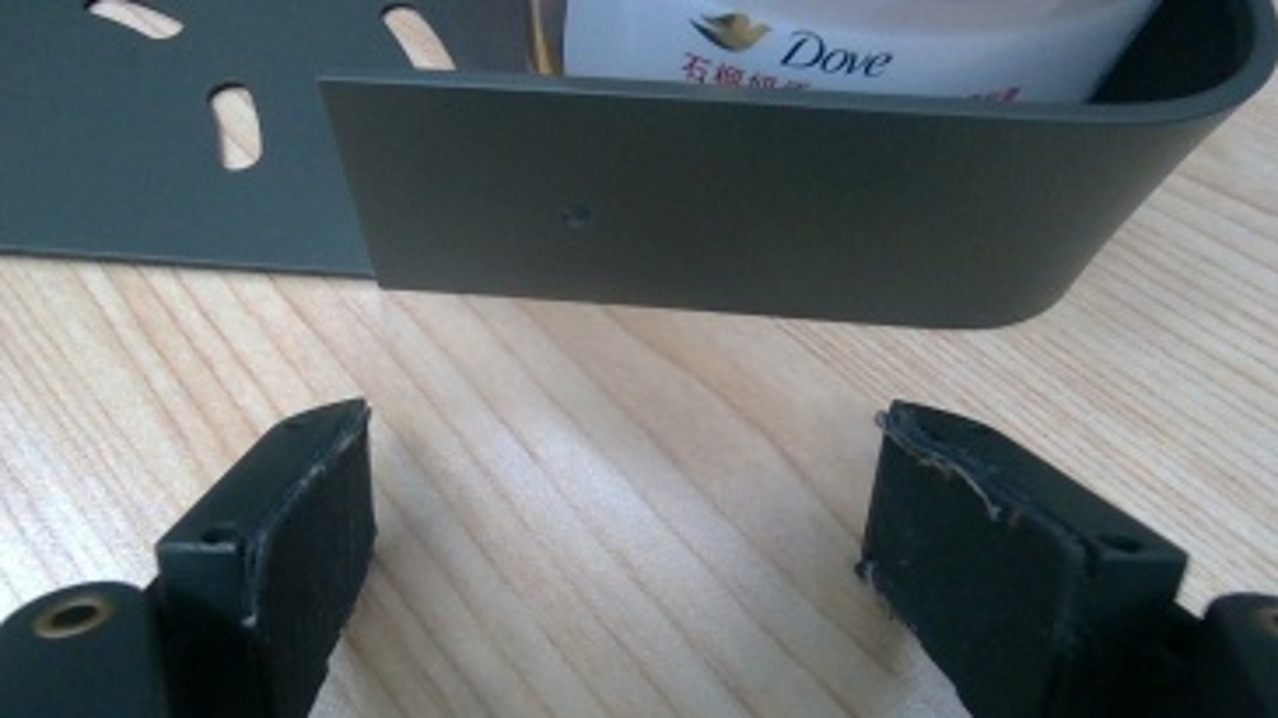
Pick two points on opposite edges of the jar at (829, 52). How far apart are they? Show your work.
Physical size: about 7.3 cm
Edges: (565, 52), (1122, 52)
Apparent size = 1122 - 565 = 557 px
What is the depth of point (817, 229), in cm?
10.8
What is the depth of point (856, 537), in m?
0.107
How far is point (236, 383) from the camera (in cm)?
11.8
